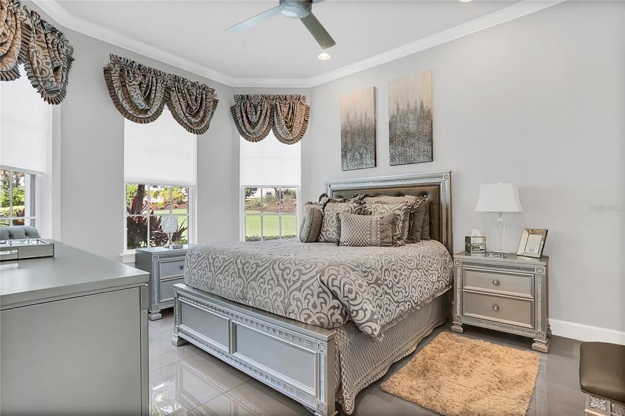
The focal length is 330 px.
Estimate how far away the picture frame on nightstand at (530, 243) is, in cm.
283.2
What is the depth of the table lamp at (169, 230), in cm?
370.3
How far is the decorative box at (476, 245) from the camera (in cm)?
307.8
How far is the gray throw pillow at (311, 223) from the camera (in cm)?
330.5
